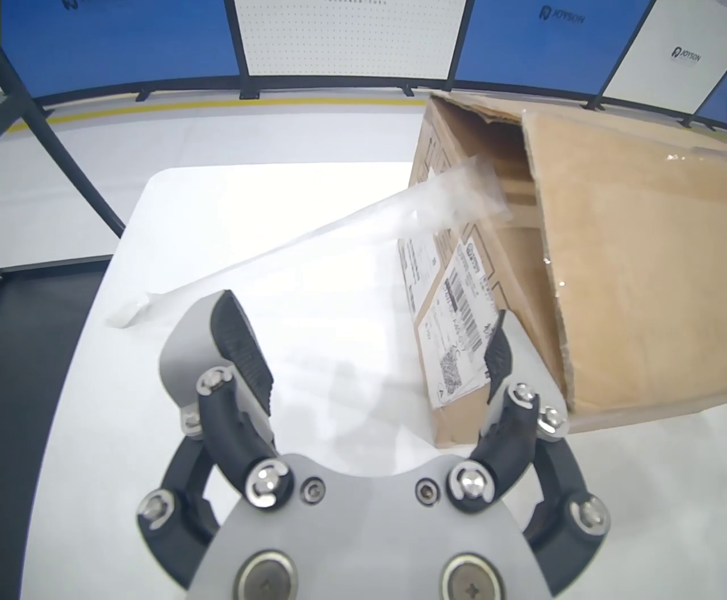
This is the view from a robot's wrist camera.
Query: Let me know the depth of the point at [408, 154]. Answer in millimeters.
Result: 1670 millimeters.
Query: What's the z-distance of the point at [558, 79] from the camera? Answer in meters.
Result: 2.134 meters.
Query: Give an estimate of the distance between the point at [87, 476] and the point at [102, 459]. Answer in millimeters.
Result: 15 millimeters.
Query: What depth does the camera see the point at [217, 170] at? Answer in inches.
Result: 15.5 inches.
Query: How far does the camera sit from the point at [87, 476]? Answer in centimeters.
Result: 19.1 centimeters.
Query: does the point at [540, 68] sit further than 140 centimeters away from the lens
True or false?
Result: True.
